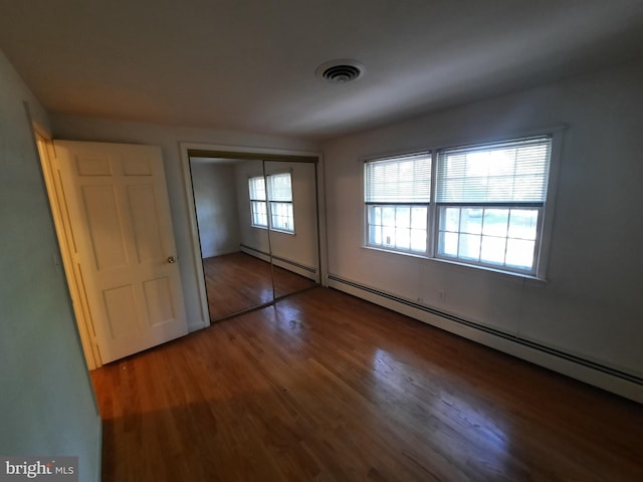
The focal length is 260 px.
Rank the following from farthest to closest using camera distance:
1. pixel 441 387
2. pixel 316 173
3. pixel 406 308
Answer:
pixel 316 173, pixel 406 308, pixel 441 387

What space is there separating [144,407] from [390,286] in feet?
8.94

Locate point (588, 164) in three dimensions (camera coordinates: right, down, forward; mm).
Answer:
(1927, -555, 1883)

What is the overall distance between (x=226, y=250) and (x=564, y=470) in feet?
17.8

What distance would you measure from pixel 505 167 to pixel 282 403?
8.84ft

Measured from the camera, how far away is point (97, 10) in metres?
1.00

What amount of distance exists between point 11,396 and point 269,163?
13.5ft

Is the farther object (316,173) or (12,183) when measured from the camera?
(316,173)

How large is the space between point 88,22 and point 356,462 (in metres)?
2.55

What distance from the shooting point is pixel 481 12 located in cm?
112

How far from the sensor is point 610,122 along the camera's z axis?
1.78m

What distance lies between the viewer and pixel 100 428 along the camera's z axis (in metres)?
1.80

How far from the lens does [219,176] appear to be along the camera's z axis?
16.9ft

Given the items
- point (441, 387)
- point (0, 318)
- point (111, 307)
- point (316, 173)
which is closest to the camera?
point (0, 318)

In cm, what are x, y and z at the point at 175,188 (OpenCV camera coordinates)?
(-156, -56, 278)

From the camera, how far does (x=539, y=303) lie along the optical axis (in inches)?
87.5

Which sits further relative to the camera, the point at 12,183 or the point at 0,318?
the point at 12,183

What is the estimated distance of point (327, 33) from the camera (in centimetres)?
122

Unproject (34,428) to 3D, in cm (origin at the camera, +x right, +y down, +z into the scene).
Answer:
(-96, 62, 87)

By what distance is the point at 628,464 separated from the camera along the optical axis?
149 centimetres

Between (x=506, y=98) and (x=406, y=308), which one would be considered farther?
(x=406, y=308)

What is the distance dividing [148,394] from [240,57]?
2.57 meters

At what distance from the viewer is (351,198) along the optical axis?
3.65 metres
